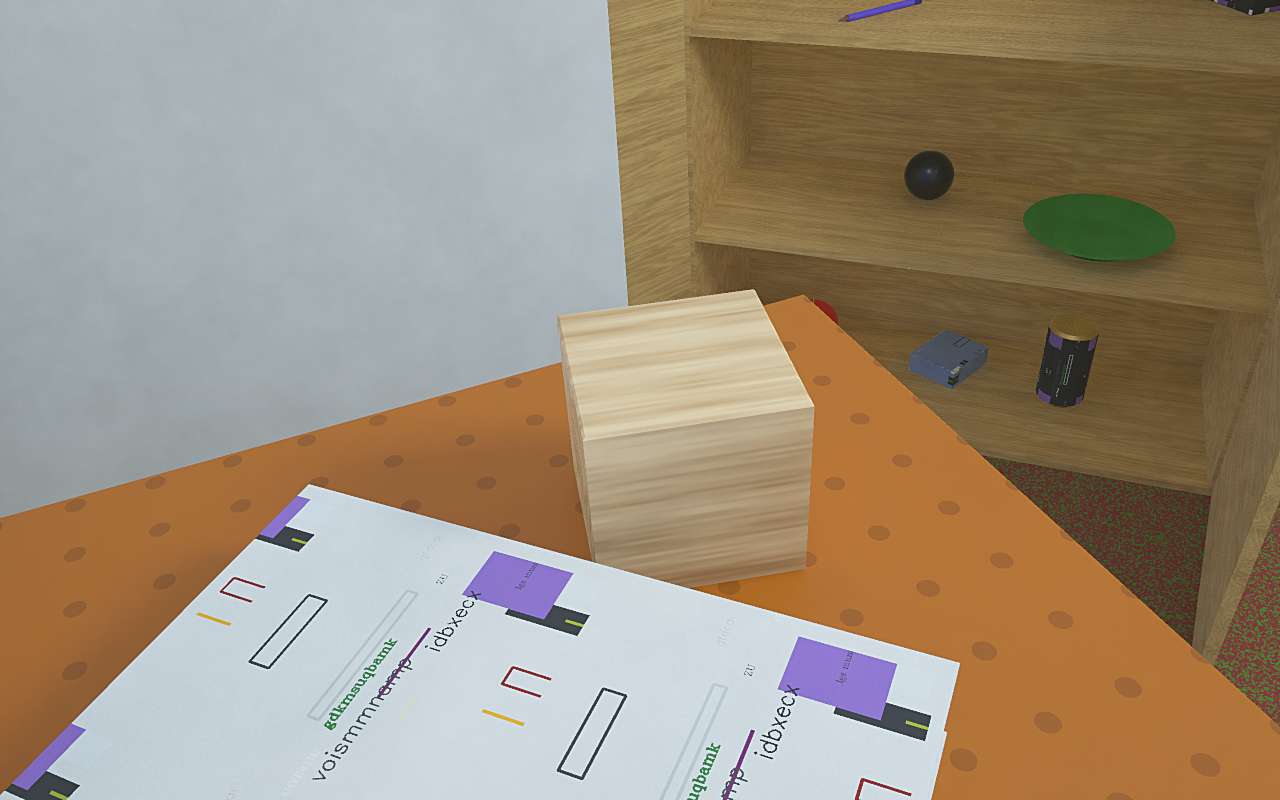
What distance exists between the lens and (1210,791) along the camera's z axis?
0.253 m

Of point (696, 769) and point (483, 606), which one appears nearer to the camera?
point (696, 769)

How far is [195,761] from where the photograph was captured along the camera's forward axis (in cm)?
24.2

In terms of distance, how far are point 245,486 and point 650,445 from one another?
0.519ft

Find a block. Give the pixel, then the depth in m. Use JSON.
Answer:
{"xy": [688, 439], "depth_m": 0.280}

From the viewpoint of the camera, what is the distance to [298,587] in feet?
0.932

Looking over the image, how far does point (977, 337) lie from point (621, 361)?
1502 millimetres

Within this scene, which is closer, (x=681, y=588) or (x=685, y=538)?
(x=681, y=588)

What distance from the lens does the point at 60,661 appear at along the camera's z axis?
30.4cm

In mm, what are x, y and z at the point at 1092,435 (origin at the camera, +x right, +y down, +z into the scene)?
(625, 49, 1496)

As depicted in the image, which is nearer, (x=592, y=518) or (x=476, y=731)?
(x=476, y=731)

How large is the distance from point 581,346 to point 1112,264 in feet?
3.908

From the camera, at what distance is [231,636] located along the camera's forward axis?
0.891 ft

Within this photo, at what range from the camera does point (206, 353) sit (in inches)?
23.86

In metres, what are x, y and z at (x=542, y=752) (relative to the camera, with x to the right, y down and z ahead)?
(-0.022, 0.078, 0.239)

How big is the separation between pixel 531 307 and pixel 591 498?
0.401 meters

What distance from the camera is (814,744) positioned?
237mm

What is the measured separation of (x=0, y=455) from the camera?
1.938ft
